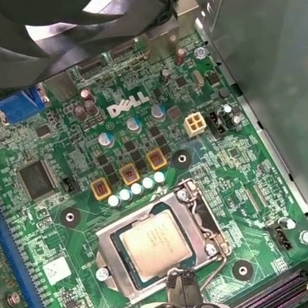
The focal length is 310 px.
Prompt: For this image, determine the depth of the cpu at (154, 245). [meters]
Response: 0.178

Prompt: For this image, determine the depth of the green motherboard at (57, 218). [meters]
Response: 0.188

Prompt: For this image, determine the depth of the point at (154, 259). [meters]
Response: 0.177

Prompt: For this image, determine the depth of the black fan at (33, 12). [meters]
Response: 0.111

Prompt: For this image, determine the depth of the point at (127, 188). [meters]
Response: 0.189

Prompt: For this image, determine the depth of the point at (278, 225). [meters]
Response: 0.177

